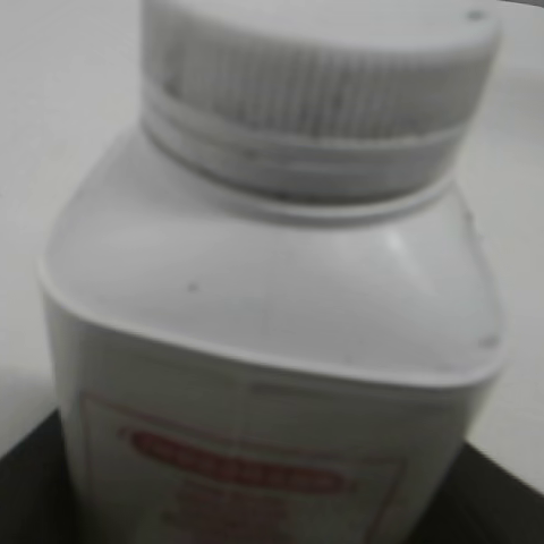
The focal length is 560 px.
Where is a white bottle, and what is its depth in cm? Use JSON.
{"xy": [275, 322], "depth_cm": 19.6}
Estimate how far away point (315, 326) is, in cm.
19.8
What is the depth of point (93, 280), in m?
0.197
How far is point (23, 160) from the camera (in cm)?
25.9
